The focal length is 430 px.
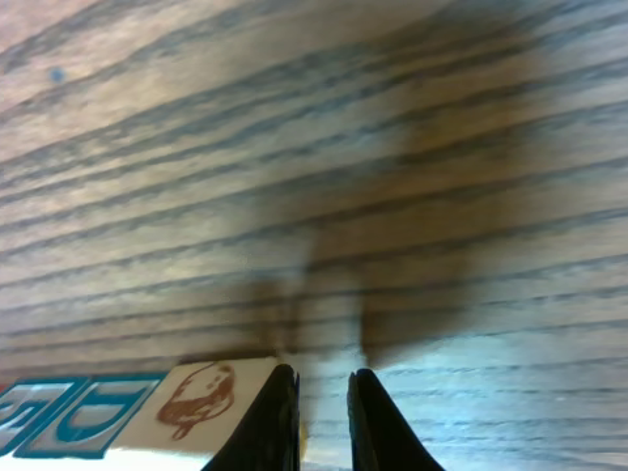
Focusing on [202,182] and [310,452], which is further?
[310,452]

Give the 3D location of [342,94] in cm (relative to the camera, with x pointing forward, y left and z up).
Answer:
(8.1, -0.5, 2.7)

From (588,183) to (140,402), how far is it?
0.367ft

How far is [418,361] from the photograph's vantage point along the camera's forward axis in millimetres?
99

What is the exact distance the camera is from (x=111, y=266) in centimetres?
11.1

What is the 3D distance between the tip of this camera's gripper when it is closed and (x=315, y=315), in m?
0.017

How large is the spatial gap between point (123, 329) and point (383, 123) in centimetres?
8.9

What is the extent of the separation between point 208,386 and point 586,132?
98 millimetres

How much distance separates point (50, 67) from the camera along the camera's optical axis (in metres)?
0.094

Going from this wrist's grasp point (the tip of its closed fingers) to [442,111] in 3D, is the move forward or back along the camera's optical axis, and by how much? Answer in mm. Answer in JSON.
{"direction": "back", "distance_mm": 18}

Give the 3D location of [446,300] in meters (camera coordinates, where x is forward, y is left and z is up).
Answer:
(0.091, -0.029, -0.014)

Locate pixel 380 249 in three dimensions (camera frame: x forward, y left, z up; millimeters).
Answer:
(91, -14, -3)

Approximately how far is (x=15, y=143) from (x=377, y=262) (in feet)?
0.296

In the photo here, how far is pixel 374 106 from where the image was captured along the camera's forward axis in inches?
3.15

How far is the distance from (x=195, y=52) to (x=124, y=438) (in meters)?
0.084

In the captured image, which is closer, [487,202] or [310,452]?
[487,202]

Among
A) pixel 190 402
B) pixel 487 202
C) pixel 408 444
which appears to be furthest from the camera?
pixel 190 402

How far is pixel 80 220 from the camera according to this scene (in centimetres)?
10.8

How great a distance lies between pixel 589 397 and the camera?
91mm

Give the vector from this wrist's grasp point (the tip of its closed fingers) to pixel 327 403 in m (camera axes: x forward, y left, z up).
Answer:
(0.015, 0.001, -0.009)

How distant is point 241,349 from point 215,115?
0.059 meters

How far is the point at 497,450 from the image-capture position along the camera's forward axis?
103mm

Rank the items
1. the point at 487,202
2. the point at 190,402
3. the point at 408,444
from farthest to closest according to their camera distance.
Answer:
1. the point at 190,402
2. the point at 487,202
3. the point at 408,444

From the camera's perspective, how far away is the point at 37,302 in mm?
123

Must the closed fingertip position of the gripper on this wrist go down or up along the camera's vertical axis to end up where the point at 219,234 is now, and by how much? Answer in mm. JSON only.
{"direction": "up", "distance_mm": 35}

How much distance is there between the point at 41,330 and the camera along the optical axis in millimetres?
127

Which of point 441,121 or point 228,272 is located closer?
point 441,121
